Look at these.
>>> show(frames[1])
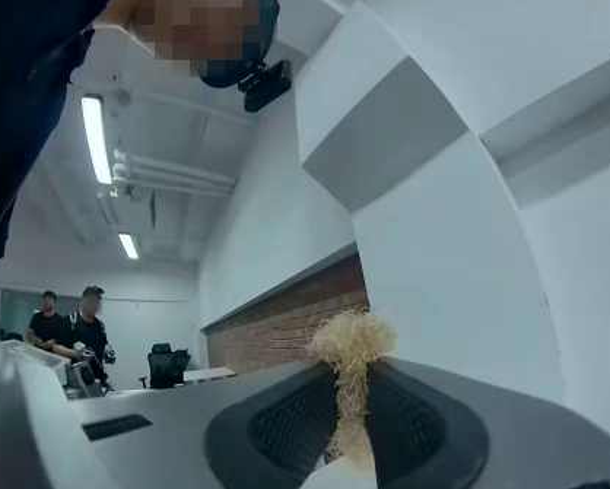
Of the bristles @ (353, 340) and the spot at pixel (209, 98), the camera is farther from the spot at pixel (209, 98).
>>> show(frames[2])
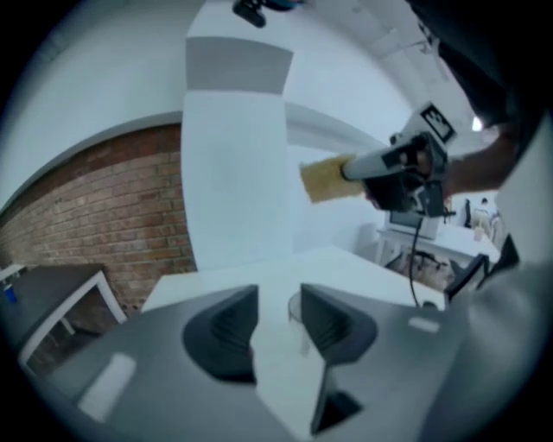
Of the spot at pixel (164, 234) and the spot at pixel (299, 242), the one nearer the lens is the spot at pixel (164, 234).
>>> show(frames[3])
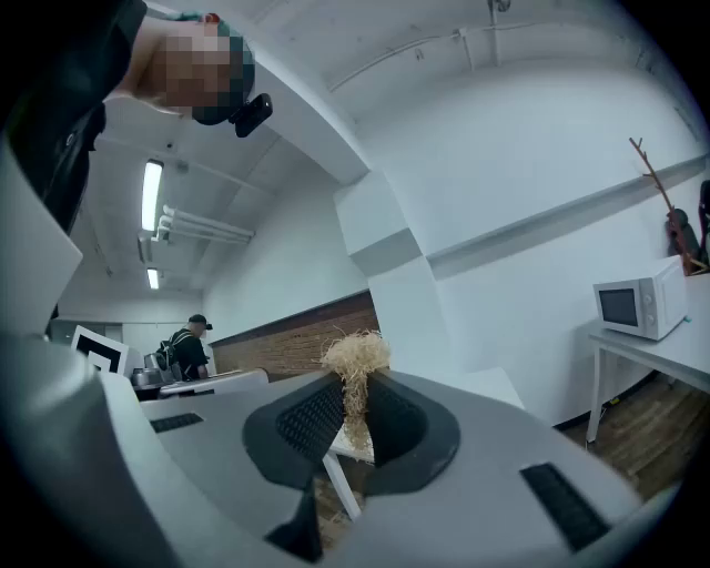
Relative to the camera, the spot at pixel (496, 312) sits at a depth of 0.809 metres.
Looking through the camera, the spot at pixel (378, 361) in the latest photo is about 0.101 metres away.
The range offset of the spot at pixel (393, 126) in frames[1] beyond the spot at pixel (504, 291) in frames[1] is 0.130 metres.
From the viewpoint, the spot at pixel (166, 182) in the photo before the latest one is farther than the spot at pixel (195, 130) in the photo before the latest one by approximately 0.136 metres.
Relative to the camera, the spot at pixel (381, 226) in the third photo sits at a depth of 0.894 metres.
